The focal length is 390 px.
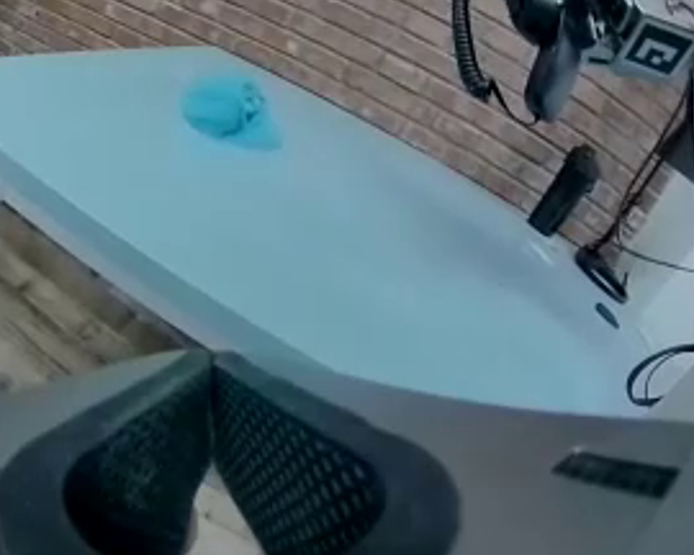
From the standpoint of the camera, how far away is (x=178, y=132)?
0.37 metres

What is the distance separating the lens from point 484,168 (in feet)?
3.22

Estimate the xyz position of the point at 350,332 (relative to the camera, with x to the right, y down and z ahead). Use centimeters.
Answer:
(0.3, 3.9, 29.3)

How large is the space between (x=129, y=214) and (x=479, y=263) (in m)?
0.45

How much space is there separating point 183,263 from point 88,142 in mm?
151

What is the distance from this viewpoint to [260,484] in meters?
0.10

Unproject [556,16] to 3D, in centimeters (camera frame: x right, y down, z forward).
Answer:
(16.9, -17.3, 24.9)

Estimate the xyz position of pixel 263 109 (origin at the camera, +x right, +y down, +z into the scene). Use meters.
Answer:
(-0.102, -0.219, 0.472)

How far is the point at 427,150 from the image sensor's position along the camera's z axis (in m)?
0.96

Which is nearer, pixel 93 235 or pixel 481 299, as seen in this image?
pixel 93 235

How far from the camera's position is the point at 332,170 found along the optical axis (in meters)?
0.52

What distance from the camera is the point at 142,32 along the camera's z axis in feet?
2.63

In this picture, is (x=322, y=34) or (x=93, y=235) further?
(x=322, y=34)

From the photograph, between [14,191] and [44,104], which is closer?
[14,191]

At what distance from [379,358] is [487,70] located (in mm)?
830

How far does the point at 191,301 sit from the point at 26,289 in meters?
0.96

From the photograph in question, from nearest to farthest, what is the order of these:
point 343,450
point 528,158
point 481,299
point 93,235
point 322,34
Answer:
point 343,450, point 93,235, point 481,299, point 322,34, point 528,158

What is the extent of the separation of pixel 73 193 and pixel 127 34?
3.061ft

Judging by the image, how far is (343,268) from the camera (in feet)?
1.15

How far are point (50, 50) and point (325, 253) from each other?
1.19 metres

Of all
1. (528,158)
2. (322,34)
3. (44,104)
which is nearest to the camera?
(44,104)

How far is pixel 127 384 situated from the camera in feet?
0.30

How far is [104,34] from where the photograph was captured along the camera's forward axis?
31.43 inches
